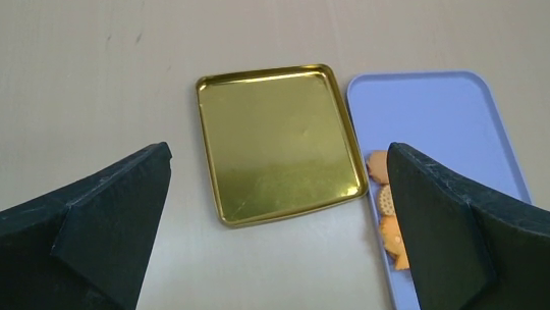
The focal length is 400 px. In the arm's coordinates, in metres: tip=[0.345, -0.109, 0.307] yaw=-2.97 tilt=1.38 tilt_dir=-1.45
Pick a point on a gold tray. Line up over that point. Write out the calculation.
Gold tray: pixel (278, 134)
Going straight down, the gripper lands at: (221, 254)
Gap right in the picture ≈ 0.055 m
Gap up in the picture ≈ 0.134 m
Picture right, in the arm's axes = (cos(yaw), sin(yaw)) = (cos(-2.97), sin(-2.97)) = (-0.985, -0.171)
Picture up, in the arm's axes = (-sin(yaw), cos(yaw)) = (0.171, -0.985)
Move = gap right · picture right + gap up · picture up = 0.055 · (-0.985, -0.171) + 0.134 · (0.171, -0.985) = (-0.031, -0.141) m
New position = tip + move = (0.345, -0.109) + (-0.031, -0.141) = (0.314, -0.250) m
Distance to move = √((-0.031)² + (-0.141)²) = 0.144 m
Lined up to begin with (within 0.02 m)? 0.144 ≥ 0.02, so no
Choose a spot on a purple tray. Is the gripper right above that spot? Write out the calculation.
Purple tray: pixel (444, 113)
Going straight down, the gripper lands at: (221, 254)
Gap right in the picture ≈ 0.282 m
Gap up in the picture ≈ 0.185 m
Picture right, in the arm's axes = (cos(yaw), sin(yaw)) = (cos(-2.97), sin(-2.97)) = (-0.985, -0.171)
Picture up, in the arm's axes = (-sin(yaw), cos(yaw)) = (0.171, -0.985)
Move = gap right · picture right + gap up · picture up = 0.282 · (-0.985, -0.171) + 0.185 · (0.171, -0.985) = (-0.246, -0.230) m
New position = tip + move = (0.345, -0.109) + (-0.246, -0.230) = (0.099, -0.339) m
Distance to move = √((-0.246)² + (-0.230)²) = 0.337 m
Lined up (within 0.02 m)? 0.337 ≥ 0.02, so no
